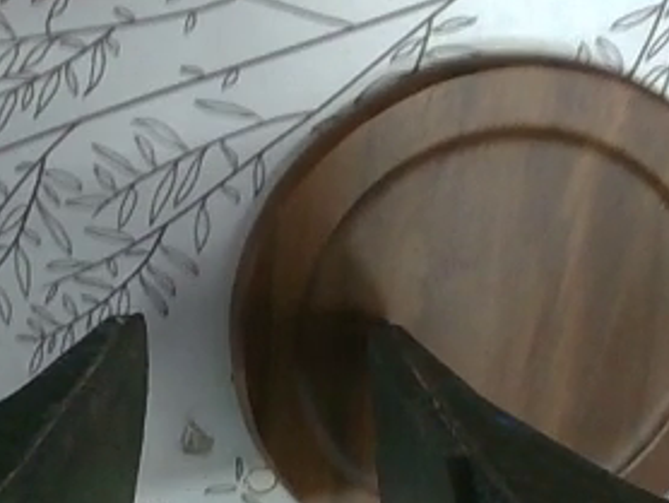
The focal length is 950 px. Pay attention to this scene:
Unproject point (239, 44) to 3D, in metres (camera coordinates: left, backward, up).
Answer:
(0.014, -0.141, 0.031)

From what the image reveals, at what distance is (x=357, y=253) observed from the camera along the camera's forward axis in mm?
150

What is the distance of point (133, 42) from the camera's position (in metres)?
0.139

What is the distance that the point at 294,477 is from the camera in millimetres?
160

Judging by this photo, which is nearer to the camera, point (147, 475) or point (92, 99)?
point (92, 99)

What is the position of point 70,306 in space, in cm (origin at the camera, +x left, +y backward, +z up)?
(4.2, -15.0, -0.9)

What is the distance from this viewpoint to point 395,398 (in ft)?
0.385

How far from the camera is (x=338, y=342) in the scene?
154 mm

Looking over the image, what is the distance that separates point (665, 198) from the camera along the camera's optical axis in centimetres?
15.6

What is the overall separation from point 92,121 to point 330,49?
0.124ft

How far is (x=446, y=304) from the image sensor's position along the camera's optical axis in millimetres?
155

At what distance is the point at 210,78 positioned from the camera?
14.2cm

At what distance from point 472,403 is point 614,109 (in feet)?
0.209

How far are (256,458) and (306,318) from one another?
2.9 cm

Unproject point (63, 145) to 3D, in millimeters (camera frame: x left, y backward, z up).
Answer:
(41, -142, 16)

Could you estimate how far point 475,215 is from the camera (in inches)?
5.94

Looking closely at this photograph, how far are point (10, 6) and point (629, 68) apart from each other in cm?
9.6

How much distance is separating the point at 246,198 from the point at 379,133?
2.3 cm
